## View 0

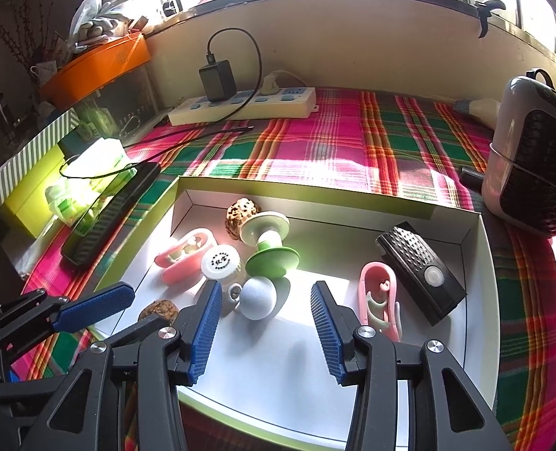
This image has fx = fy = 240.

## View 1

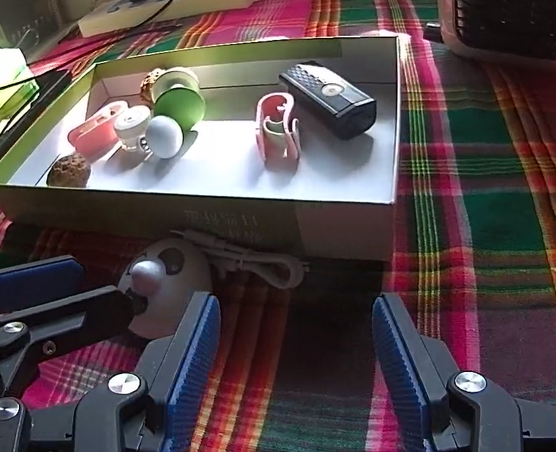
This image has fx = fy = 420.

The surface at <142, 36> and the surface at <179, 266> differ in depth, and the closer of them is the surface at <179, 266>.
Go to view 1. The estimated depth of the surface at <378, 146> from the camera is 8.7in.
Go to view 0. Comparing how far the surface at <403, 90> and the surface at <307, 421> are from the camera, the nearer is the surface at <307, 421>.
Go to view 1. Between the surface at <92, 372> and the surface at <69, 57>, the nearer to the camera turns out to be the surface at <92, 372>.
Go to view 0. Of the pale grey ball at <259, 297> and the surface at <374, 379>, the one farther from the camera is the pale grey ball at <259, 297>.
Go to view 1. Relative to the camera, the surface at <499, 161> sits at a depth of 7.8in.
